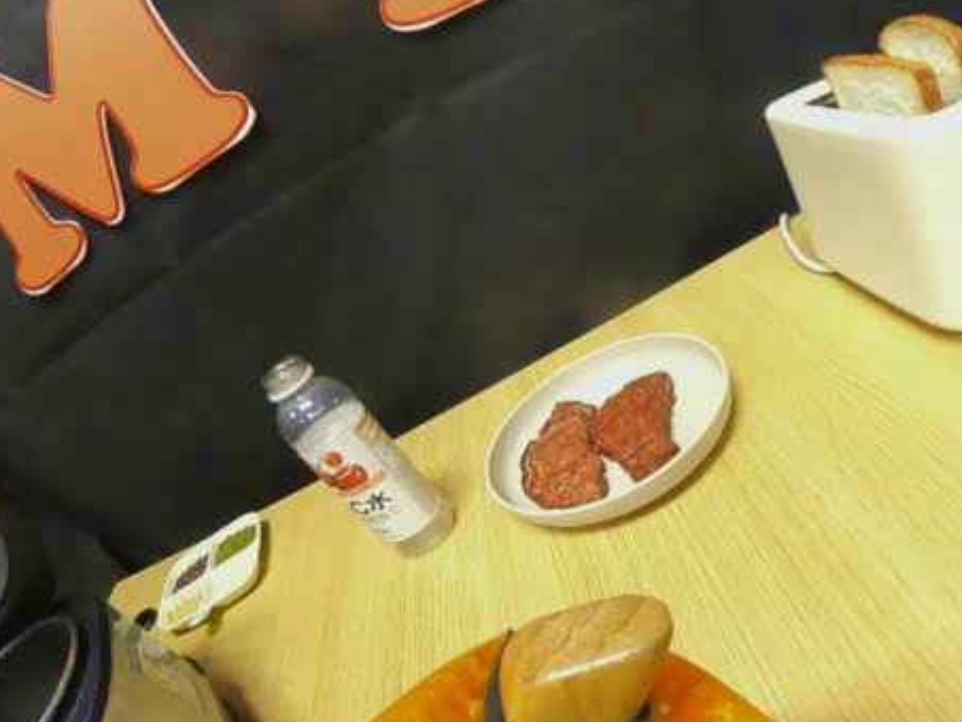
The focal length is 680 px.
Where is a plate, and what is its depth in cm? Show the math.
Pixel: (650, 353)
Opposite edges: (490, 493), (727, 375)
Span in pixels = sqrt((727 - 490)^2 + (493 - 375)^2) = 265 px
Physical span ≈ 20.4 cm
Depth = focal length * physical span / span in pixels = 680 * 20.4 / 265 = 52.3 cm
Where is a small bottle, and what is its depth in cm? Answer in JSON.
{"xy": [330, 427], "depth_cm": 44.8}
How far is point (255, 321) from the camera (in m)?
0.67
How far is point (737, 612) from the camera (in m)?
0.31
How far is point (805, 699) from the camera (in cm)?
24.2
